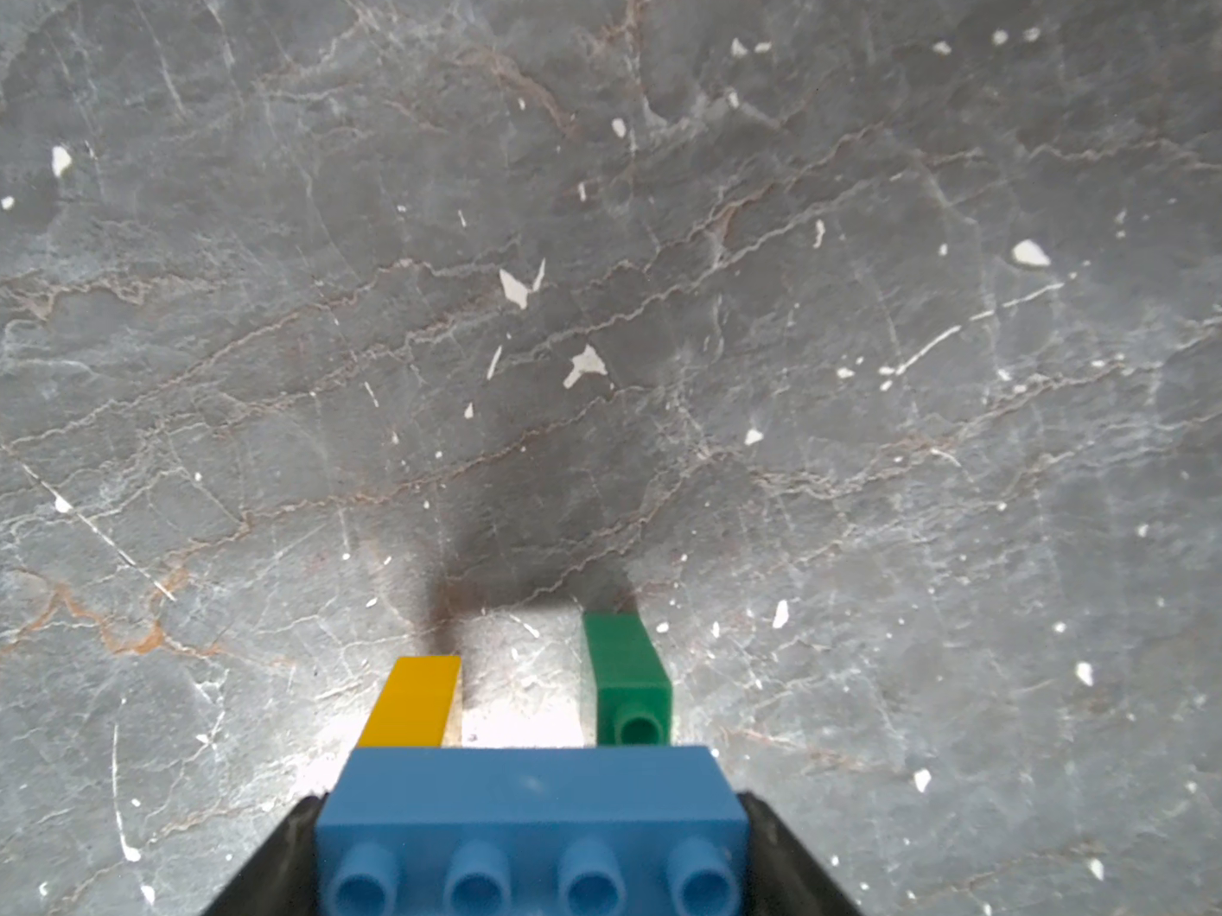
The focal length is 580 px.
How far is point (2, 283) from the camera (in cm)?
14.1
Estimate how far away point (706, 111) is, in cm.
13.7
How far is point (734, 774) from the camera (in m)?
0.161
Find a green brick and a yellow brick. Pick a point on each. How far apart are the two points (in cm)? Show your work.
Green brick: at (633, 683), depth: about 11.7 cm
Yellow brick: at (420, 702), depth: about 11.9 cm
Difference across the image: about 4.3 cm
Depth difference = 11.9 - 11.7 = 0.2 cm
Straight-line distance = sqrt(difference across the image^2 + depth difference^2) = sqrt(4.3^2 + 0.2^2) = 4.3 cm
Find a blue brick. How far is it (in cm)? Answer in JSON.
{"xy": [530, 878], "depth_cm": 8.4}
